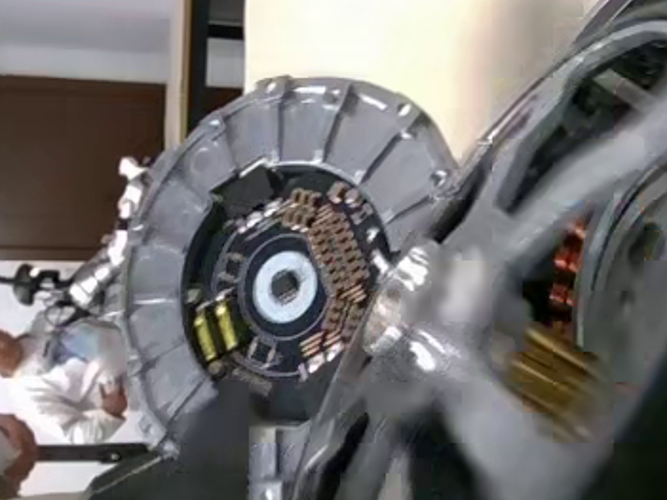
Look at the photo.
### Which of these two is further from the camera: pixel (x=215, y=409), pixel (x=639, y=57)?
a: pixel (x=215, y=409) b: pixel (x=639, y=57)
a

### Which of these two is further from the camera: pixel (x=255, y=99), pixel (x=493, y=329)?
a: pixel (x=255, y=99) b: pixel (x=493, y=329)
a

### From where this photo was taken, how far away is pixel (x=470, y=225)?
a: 0.090 metres b: 0.055 metres
a

### distance from camera to pixel (x=415, y=267)?
a: 0.049 metres b: 0.093 metres
b

